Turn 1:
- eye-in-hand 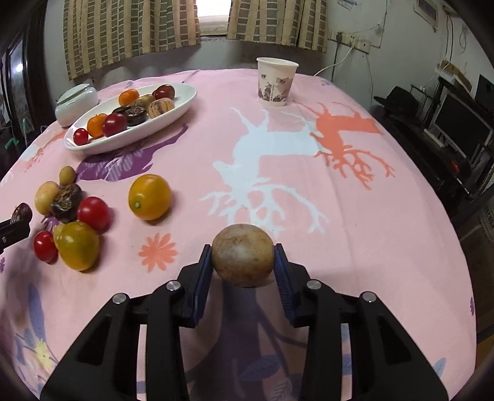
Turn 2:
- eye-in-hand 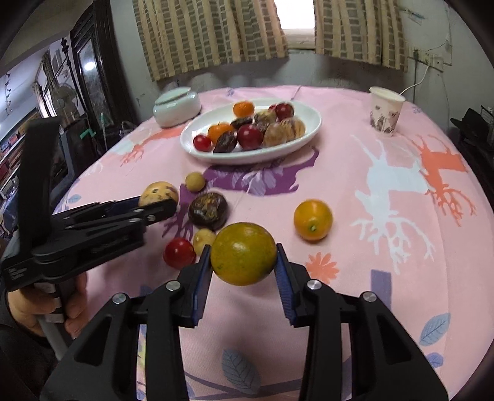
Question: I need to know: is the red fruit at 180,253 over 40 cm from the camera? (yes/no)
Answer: no

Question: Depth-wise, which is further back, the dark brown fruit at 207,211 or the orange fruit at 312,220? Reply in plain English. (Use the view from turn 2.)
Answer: The dark brown fruit is more distant.

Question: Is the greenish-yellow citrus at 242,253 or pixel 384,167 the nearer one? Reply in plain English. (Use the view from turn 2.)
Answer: The closer one is the greenish-yellow citrus at 242,253.

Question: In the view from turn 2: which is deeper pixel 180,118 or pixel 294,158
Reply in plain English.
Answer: Pixel 180,118 is the more distant one.

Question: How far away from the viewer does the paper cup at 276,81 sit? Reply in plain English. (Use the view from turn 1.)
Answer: It's roughly 26.5 cm from the lens.

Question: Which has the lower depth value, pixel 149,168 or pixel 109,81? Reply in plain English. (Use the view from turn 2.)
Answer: Pixel 149,168, it seems.

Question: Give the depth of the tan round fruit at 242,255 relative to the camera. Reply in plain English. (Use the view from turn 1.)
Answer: Somewhere near 10.2 cm.

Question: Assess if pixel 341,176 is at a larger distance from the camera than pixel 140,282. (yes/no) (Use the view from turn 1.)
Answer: yes

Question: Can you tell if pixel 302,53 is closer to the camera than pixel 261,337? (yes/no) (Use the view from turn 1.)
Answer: no

